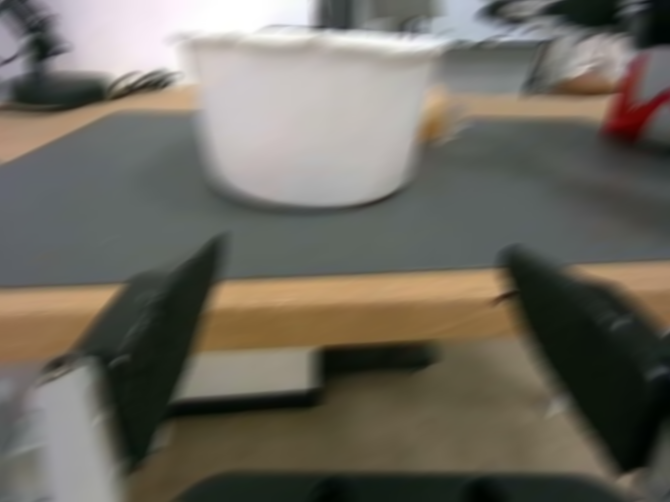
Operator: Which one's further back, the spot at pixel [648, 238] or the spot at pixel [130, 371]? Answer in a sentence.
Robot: It's the spot at pixel [648, 238].
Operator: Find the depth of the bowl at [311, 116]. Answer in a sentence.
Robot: That's 240 mm.
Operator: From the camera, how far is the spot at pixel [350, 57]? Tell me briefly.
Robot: Around 226 mm.
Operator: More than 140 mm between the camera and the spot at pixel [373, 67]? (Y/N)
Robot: Y
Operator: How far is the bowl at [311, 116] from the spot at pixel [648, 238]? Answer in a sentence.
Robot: I'd say 267 mm.
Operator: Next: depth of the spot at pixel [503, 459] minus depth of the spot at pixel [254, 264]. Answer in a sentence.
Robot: It's 816 mm deeper.
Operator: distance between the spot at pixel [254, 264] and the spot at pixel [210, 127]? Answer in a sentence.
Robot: It comes to 102 mm.
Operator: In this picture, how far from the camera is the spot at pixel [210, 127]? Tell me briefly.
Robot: 264 mm from the camera.
